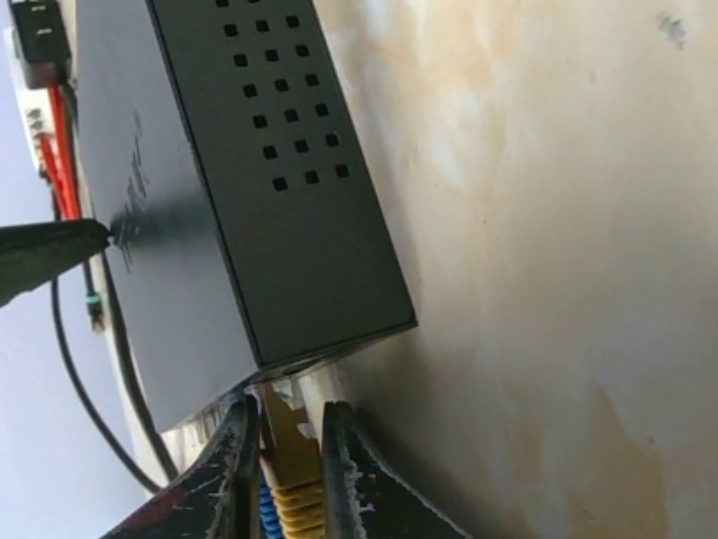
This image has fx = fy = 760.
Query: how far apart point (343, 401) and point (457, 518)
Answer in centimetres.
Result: A string stretched from point (343, 401) to point (457, 518) would measure 3.7 cm.
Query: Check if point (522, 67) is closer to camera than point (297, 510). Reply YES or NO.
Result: YES.
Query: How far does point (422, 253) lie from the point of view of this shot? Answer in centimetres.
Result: The depth of point (422, 253) is 10.7 cm.
